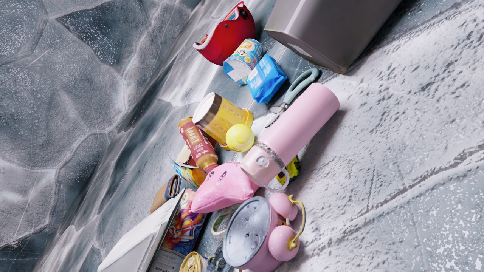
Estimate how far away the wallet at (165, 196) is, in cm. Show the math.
Opposite edges: (149, 210), (181, 179)
True size parallel to the image plane ~ 13.1 cm
Apparent size = sqrt((181 - 149)**2 + (210 - 179)**2) = 45 px
Focal length ~ 350 px
Depth = focal length * true size / apparent size = 350 * 13.1 / 45 = 101.9 cm
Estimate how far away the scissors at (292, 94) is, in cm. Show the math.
Opposite edges: (319, 71), (265, 127)
True size parallel to the image plane ~ 16.5 cm
Apparent size = sqrt((319 - 265)**2 + (127 - 71)**2) = 78 px
Depth = focal length * true size / apparent size = 350 * 16.5 / 78 = 74.0 cm
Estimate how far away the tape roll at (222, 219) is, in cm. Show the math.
Opposite edges: (235, 204), (217, 238)
True size parallel to the image plane ~ 7.5 cm
Apparent size = sqrt((235 - 217)**2 + (238 - 204)**2) = 38 px
Depth = focal length * true size / apparent size = 350 * 7.5 / 38 = 69.1 cm
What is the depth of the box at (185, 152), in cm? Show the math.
Opposite edges: (178, 163), (210, 136)
True size parallel to the image plane ~ 11.7 cm
Apparent size = sqrt((210 - 178)**2 + (163 - 136)**2) = 42 px
Depth = focal length * true size / apparent size = 350 * 11.7 / 42 = 97.5 cm
